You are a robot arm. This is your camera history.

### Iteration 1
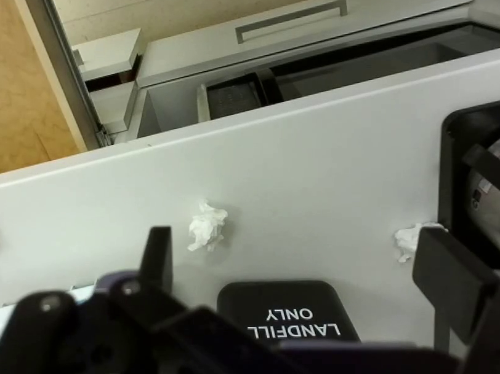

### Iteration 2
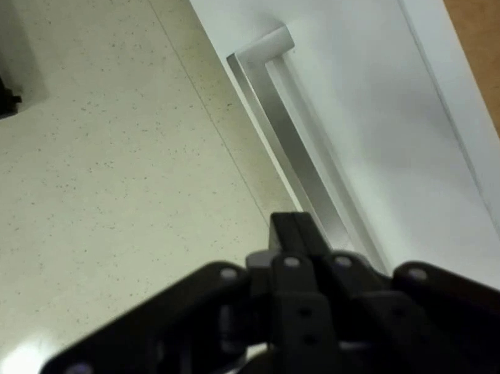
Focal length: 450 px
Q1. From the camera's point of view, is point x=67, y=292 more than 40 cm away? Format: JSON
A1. {"estimate": true}

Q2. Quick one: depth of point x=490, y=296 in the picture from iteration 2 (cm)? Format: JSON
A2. {"estimate_cm": 11.6}

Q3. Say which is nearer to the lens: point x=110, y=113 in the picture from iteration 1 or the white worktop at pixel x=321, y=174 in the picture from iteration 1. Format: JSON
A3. {"estimate": "white worktop at pixel x=321, y=174 in the picture from iteration 1"}

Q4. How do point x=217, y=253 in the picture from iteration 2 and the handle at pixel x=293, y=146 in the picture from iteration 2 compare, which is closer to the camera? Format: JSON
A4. {"estimate": "handle at pixel x=293, y=146 in the picture from iteration 2"}

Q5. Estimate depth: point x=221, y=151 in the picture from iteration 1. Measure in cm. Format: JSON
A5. {"estimate_cm": 54.9}

